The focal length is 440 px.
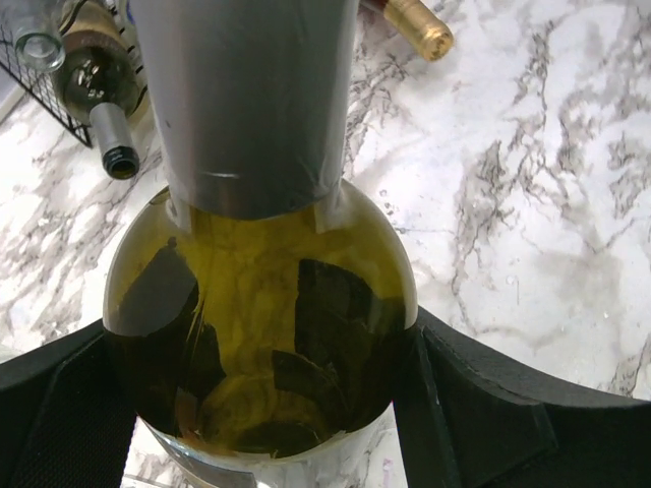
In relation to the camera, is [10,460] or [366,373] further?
[366,373]

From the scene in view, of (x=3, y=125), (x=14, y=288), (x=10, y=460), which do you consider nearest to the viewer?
(x=10, y=460)

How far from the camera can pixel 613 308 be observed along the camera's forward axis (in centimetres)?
29.7

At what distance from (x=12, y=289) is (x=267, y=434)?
39.0cm

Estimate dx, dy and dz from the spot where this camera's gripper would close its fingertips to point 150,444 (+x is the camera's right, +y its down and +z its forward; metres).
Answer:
(-0.103, 0.119, 0.146)

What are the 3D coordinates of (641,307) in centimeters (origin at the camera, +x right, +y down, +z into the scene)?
(20.0, 4.1, 29.5)

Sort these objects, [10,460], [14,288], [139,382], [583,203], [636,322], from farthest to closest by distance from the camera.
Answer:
[14,288]
[583,203]
[636,322]
[139,382]
[10,460]

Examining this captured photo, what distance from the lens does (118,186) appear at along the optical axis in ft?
1.313

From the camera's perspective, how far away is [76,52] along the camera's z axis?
1.227 feet

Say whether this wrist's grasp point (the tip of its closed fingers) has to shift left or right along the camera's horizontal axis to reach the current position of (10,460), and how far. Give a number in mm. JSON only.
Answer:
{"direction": "left", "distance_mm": 28}

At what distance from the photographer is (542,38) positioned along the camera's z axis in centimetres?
40.4

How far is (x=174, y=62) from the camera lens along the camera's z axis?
59 millimetres

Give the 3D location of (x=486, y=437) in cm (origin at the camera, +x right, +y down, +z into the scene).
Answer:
(2.6, 3.2, 7.4)

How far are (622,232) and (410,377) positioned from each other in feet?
0.904

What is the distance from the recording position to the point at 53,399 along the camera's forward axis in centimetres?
7.4

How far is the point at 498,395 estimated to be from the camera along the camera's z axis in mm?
70

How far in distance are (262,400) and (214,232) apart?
0.032 metres

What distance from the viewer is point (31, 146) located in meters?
0.443

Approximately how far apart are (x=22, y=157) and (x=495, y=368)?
0.511 m

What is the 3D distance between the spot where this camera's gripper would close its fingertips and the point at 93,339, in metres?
0.062

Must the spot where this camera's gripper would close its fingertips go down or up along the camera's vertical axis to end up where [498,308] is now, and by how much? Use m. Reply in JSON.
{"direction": "down", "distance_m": 0.023}

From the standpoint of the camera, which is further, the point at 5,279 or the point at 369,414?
the point at 5,279

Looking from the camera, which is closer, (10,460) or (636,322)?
(10,460)

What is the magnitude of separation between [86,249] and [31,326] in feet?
0.257

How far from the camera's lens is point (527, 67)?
1.287ft

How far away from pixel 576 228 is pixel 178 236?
316 mm

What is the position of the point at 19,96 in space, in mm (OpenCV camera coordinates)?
(-359, -174, 487)
